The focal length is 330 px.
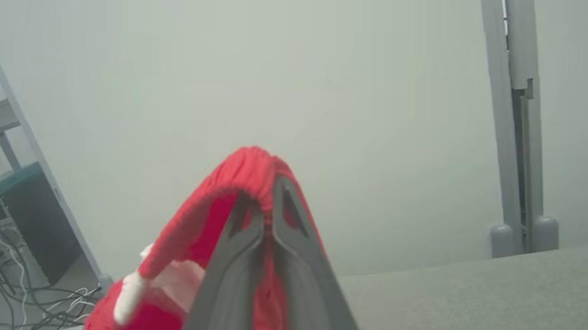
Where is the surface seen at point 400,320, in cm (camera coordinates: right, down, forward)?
(10.7, 15.6, 34.0)

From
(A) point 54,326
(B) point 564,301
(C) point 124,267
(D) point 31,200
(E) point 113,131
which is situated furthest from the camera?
(D) point 31,200

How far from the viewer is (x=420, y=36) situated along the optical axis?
55.2cm

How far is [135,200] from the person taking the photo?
0.768 m

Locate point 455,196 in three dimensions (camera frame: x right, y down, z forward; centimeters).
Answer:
(29.9, 5.8, 63.7)

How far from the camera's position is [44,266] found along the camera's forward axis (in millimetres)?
1403

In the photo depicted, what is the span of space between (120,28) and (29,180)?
4.077 ft

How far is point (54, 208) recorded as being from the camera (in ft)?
5.130

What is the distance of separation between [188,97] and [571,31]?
0.657 meters

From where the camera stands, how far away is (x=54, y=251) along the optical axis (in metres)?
1.495

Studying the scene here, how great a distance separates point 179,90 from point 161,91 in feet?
0.129

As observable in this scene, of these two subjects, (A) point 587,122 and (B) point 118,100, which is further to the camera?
(B) point 118,100

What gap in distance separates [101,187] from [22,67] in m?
0.317

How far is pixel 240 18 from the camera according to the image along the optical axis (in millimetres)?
586

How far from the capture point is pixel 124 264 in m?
0.848

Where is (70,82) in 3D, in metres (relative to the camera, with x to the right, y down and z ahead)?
(-0.480, -0.179, 0.688)

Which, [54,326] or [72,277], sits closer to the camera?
[54,326]

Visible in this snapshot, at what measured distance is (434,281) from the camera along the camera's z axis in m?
0.388

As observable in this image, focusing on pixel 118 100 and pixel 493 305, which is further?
pixel 118 100

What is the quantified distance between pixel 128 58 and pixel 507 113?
0.705 meters

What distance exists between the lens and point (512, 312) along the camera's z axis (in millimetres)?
313

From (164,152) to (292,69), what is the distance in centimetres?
32.9

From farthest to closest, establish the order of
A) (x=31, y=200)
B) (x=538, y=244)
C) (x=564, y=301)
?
1. (x=31, y=200)
2. (x=538, y=244)
3. (x=564, y=301)
